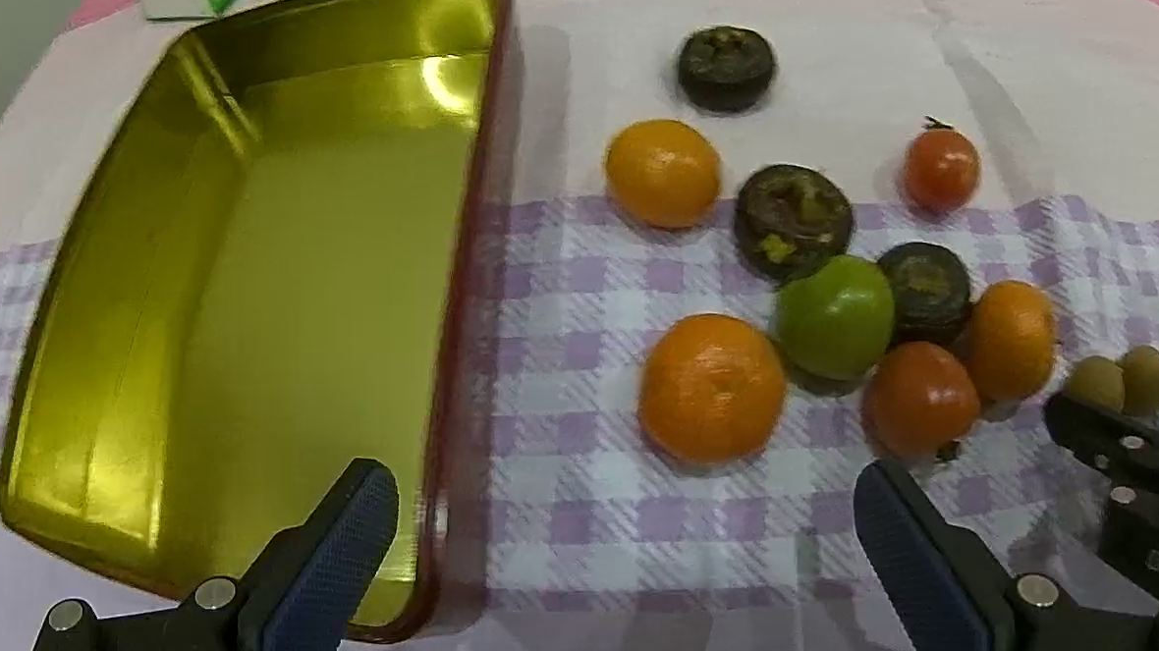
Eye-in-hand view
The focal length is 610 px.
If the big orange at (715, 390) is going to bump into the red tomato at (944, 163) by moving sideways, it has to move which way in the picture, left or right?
right
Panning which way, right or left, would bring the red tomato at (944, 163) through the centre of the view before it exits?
right
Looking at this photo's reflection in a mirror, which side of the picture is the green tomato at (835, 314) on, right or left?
left
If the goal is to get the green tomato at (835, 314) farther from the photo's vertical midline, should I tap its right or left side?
left
